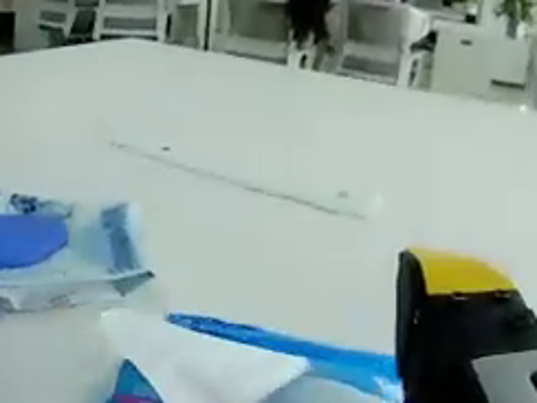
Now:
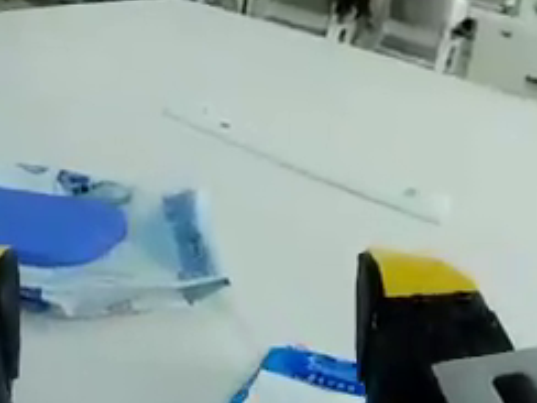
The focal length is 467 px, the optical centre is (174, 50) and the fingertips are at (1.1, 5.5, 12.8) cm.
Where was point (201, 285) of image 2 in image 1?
[128, 278]
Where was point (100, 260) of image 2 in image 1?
[44, 262]
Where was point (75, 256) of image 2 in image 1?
[23, 260]
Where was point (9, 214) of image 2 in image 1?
out of view
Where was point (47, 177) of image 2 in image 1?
[0, 200]
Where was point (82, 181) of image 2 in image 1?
[31, 202]
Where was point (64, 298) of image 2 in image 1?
[12, 292]
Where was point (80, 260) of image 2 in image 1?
[27, 263]
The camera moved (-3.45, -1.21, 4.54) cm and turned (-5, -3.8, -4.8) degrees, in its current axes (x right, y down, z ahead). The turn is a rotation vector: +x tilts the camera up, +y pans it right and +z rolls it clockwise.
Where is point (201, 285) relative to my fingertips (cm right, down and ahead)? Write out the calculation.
Match in image 1: (128, 278)
Lens distortion: significant, but it mostly cancels in the depth
Without the rotation = (128, 278) rotated by (5, 3.8, 4.8) degrees = (144, 225)
Shift in y = 225 - 285 = -60 px
Pixels from centre = 225 - 50 = 175 px
Depth = (focal length * move down - pixels from centre * move ahead) / shift = (467 * (-1.21) - 175 * 4.54) / (-60) = (-565.07 - 794.5) / (-60) = -1359.57 / (-60) = 22.7 cm
Right of the camera ≈ 1.4 cm
Down from the camera ≈ 12.6 cm
From the fingertips = (right, down, depth) - fingertips = (1.4, 12.6, 22.7) - (1.1, 5.5, 12.8) = (0.3, 7.1, 9.9) cm
Between the fingers? no
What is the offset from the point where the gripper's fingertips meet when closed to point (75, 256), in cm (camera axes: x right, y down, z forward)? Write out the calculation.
Match in image 1: (23, 260)
Lens distortion: too large to triangulate
Depth ≈ 23.5 cm
Right of the camera ≈ -5.4 cm
Down from the camera ≈ 11.4 cm
From the fingertips = (right, down, depth) - fingertips = (-5.4, 11.4, 23.5) - (1.1, 5.5, 12.8) = (-6.5, 5.9, 10.7) cm
Between the fingers? no
